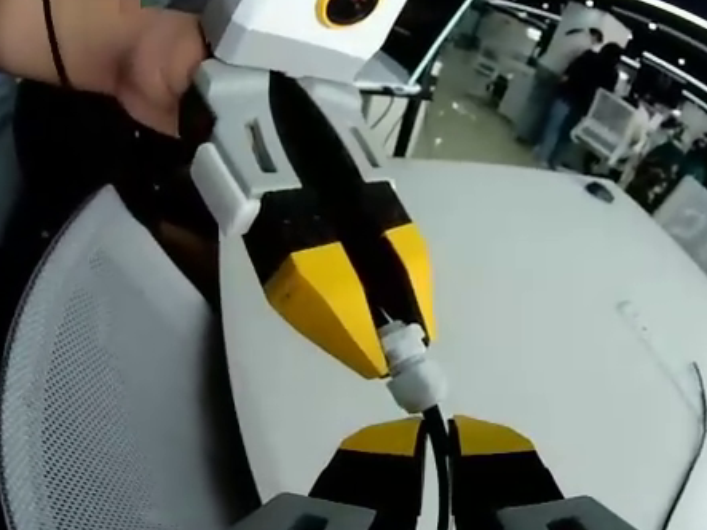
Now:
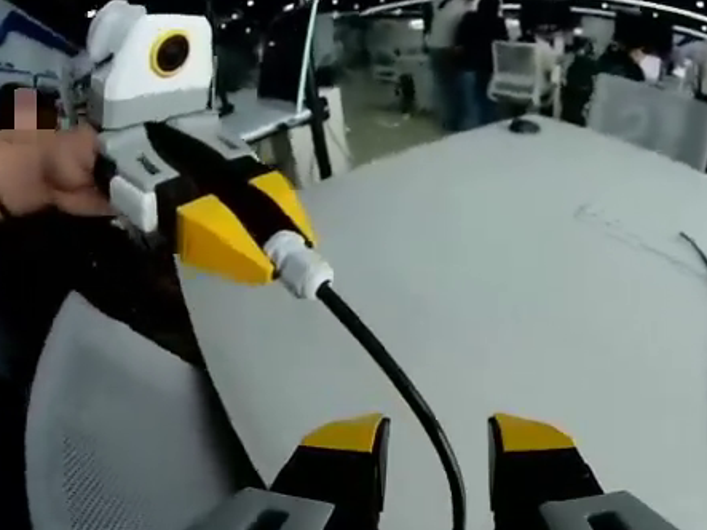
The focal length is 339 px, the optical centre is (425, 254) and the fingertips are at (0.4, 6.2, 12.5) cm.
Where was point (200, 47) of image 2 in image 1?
[387, 10]
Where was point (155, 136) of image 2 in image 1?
[277, 93]
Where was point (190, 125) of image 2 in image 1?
[328, 99]
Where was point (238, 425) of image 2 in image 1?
[239, 394]
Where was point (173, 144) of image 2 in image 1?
[298, 119]
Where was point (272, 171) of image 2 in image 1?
[410, 221]
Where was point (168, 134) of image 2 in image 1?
[295, 100]
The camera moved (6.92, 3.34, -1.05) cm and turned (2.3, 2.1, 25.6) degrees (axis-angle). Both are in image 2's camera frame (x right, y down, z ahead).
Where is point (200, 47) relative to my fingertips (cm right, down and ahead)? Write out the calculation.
In image 1: (387, 10)
Lens distortion: too large to triangulate
Estimated depth ≈ 14.0 cm
Right of the camera ≈ -13.5 cm
Down from the camera ≈ -12.4 cm
Offset = (right, down, depth) - fingertips = (-13.5, -12.4, 14.0) - (0.4, 6.2, 12.5) = (-13.9, -18.6, 1.5) cm
Is that point where the fingertips would close? no
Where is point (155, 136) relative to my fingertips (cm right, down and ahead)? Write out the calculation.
In image 1: (277, 93)
Lens distortion: too large to triangulate
Estimated depth ≈ 14.0 cm
Right of the camera ≈ -15.6 cm
Down from the camera ≈ -6.8 cm
Offset = (right, down, depth) - fingertips = (-15.6, -6.8, 14.0) - (0.4, 6.2, 12.5) = (-16.0, -13.0, 1.5) cm
Is that point where the fingertips would close? no
